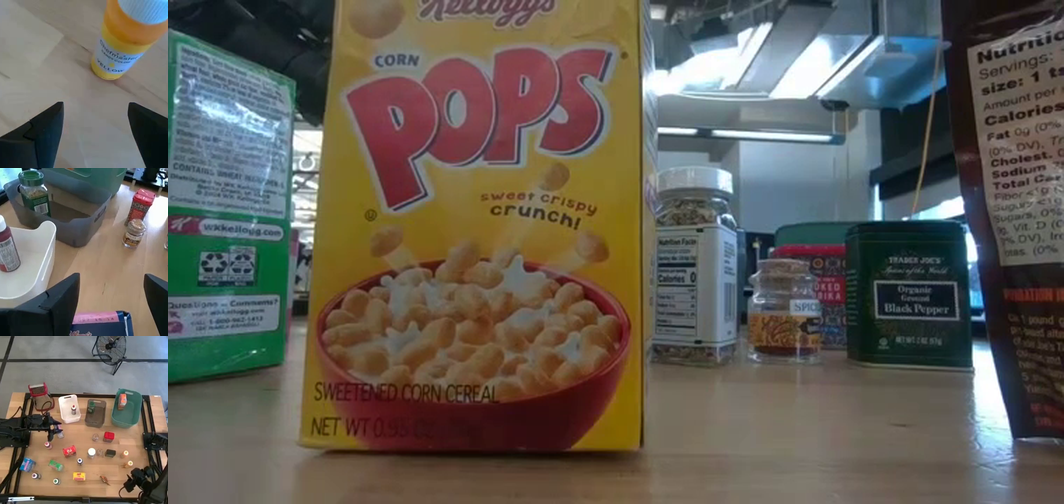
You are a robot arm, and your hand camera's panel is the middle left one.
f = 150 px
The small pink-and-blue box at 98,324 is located 3 centimetres from the end effector's fingertips.
